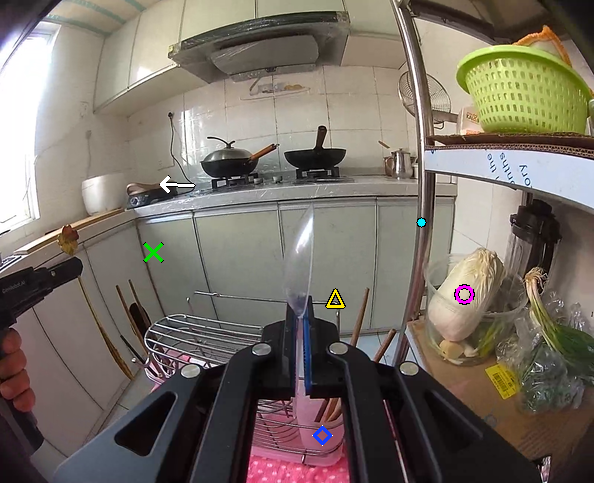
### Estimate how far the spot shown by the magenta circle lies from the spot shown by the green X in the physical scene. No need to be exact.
127 centimetres

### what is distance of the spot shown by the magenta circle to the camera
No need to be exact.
32 centimetres

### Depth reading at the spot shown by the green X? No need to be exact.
103 centimetres

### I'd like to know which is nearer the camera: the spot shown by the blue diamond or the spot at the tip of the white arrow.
the spot shown by the blue diamond

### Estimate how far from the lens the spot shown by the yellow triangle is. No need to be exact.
103 centimetres

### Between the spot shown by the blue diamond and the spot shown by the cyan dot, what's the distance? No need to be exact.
41 centimetres

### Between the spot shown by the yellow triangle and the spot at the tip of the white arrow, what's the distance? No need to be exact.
106 centimetres

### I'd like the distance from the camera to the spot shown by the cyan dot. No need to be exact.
42 centimetres

